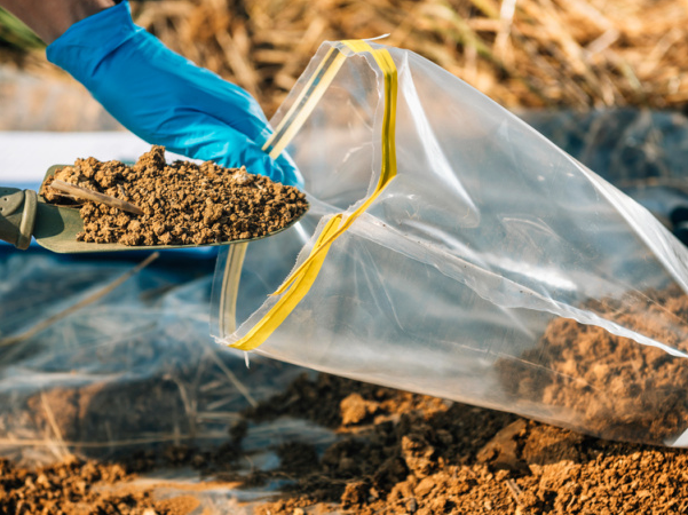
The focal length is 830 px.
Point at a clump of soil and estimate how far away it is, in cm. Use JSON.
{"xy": [179, 203], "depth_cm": 52.1}
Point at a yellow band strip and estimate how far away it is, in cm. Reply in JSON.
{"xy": [338, 221], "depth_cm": 49.7}
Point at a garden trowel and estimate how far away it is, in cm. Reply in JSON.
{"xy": [17, 216], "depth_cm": 51.7}
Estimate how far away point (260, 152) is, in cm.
61.2
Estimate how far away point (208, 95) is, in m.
0.630
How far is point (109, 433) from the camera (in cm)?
63.2
